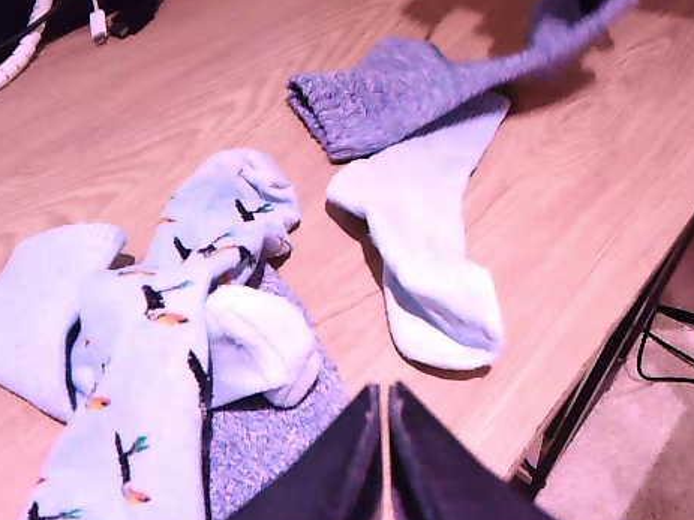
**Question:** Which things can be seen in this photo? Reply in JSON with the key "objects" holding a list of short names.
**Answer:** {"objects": ["plain white socks", "white sock with a bird-like pattern", "fuzzy grey-lavender socks", "wood-grain tabletop", "dark gripper fingers", "white cable connector"]}

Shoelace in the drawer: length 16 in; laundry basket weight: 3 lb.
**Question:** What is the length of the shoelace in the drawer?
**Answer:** The shoelace in the drawer is 16 in long.

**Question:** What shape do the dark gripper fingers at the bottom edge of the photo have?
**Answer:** They are wedge-shaped, like two dark triangles meeting at a narrow gap.

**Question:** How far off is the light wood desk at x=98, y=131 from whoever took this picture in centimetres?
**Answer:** 44.5 centimeters

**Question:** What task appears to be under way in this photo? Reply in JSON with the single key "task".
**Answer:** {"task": "sorting or pairing socks"}

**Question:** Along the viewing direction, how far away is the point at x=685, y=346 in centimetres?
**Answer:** 119.2 centimeters

